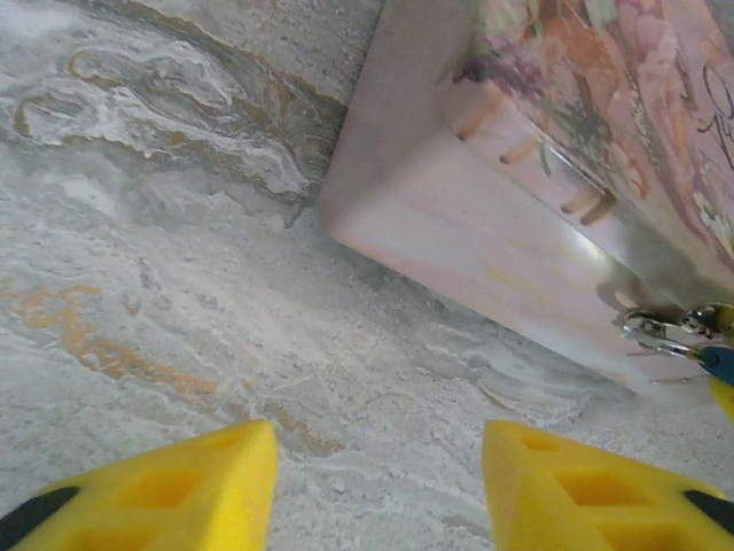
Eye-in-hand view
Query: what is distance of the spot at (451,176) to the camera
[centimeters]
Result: 12.1cm
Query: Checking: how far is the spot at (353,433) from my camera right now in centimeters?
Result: 17.7cm
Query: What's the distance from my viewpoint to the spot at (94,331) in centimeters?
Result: 14.0cm
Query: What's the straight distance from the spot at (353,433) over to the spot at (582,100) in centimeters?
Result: 13.9cm
